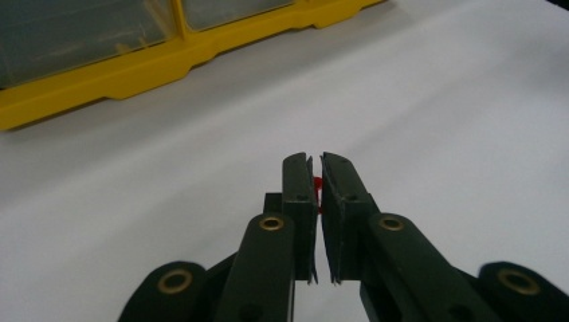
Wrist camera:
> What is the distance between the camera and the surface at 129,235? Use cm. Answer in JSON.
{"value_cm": 15.7}
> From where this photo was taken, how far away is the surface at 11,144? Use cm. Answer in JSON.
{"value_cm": 18.1}
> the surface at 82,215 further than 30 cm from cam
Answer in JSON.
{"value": false}
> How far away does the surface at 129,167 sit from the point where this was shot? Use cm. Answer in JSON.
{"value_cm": 18.1}
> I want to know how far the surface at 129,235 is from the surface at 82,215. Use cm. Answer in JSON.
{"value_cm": 3.0}
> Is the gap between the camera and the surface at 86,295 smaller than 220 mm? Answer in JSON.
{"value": true}
